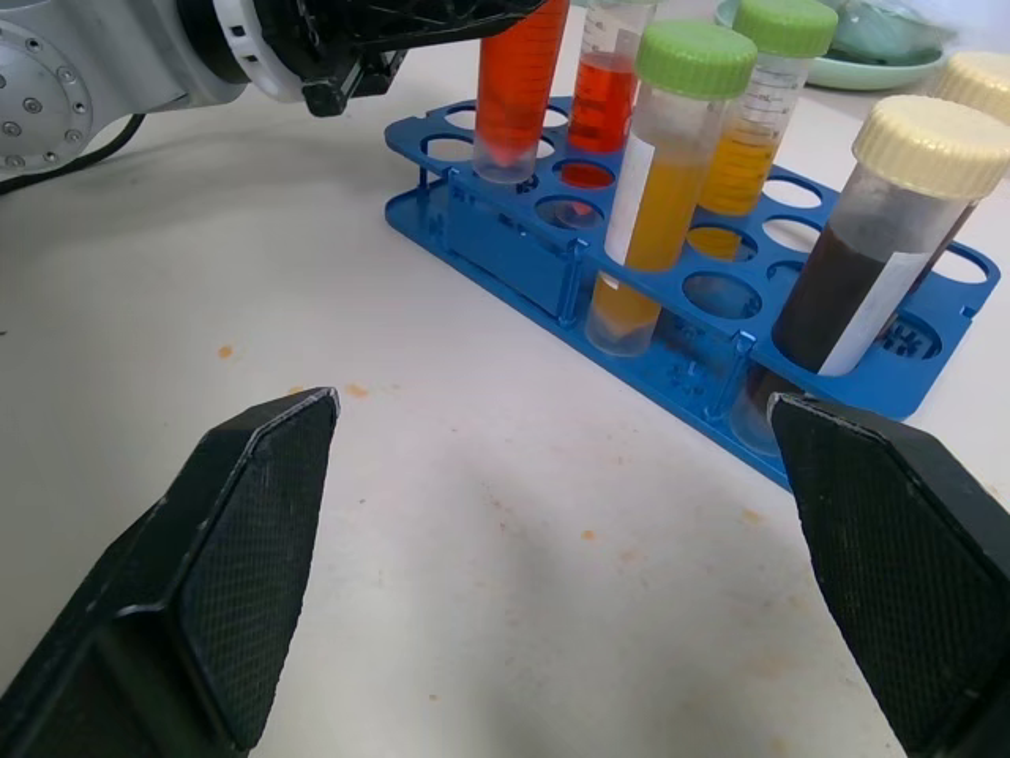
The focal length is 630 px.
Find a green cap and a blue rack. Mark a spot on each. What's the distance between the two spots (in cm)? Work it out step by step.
Green cap: pixel (692, 59), depth ≈ 18.1 cm
Blue rack: pixel (502, 236), depth ≈ 26.4 cm
Difference in the image plane ≈ 6.4 cm
Depth difference = 26.4 − 18.1 = 8.3 cm
Distance = √(difference in the image plane² + depth difference²) = √(6.4² + 8.3²) = 10.5 cm
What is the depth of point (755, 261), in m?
0.24
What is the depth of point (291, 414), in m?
0.08
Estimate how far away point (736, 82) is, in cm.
18.6
